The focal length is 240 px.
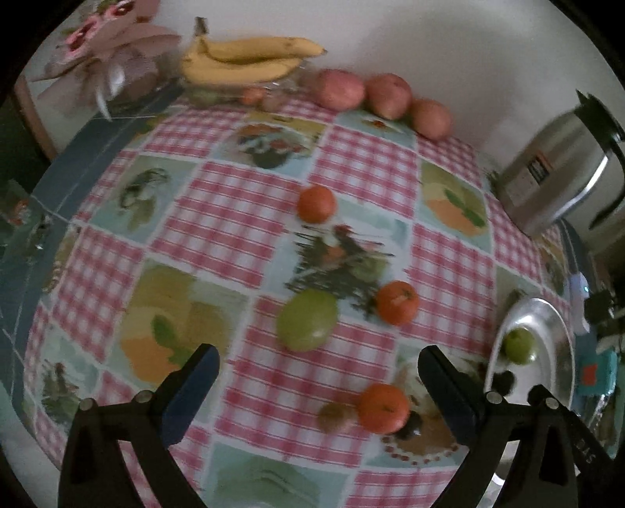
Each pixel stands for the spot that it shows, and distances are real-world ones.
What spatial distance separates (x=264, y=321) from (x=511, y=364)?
27.5 cm

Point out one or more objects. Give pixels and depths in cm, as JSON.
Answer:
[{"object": "checked tablecloth", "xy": [242, 219], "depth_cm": 21.5}, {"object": "tangerine", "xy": [384, 403], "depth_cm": 14.5}, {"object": "small dark fruit", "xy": [410, 424], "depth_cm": 15.1}, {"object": "green fruit", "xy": [308, 326], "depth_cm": 15.7}, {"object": "small brownish fruit", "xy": [333, 416], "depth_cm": 14.7}]

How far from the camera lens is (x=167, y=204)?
0.690ft

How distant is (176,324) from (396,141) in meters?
0.34

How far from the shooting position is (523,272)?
9.51 inches

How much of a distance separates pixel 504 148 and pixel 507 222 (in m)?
0.18

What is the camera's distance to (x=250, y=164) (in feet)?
0.78

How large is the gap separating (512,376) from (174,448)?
326 mm

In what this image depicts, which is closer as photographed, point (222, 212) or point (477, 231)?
point (222, 212)

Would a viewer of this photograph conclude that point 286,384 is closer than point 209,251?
Yes

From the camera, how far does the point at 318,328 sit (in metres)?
0.16

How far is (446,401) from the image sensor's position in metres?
0.07

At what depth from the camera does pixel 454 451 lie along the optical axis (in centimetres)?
15.8

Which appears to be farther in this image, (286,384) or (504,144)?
(504,144)

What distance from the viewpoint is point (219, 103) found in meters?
0.28

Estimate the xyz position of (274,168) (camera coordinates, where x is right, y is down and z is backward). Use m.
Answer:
(-0.046, -0.115, -0.240)

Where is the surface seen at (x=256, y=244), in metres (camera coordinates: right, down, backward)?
(-0.054, -0.027, -0.208)

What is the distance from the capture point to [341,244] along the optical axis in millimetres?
218
